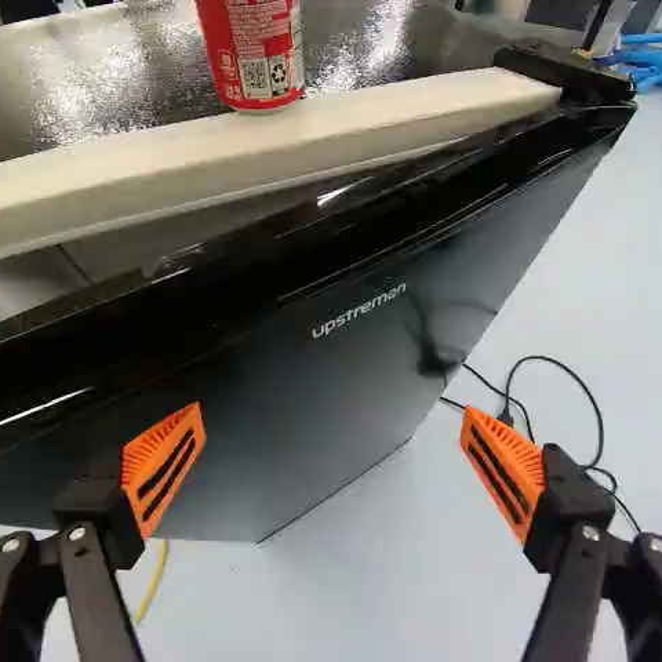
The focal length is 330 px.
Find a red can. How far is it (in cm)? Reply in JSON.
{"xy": [251, 51], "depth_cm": 18.1}
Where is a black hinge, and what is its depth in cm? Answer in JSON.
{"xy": [564, 72], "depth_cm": 22.6}
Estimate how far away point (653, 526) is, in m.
0.797
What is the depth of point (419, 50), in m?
0.277
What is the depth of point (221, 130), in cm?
20.1
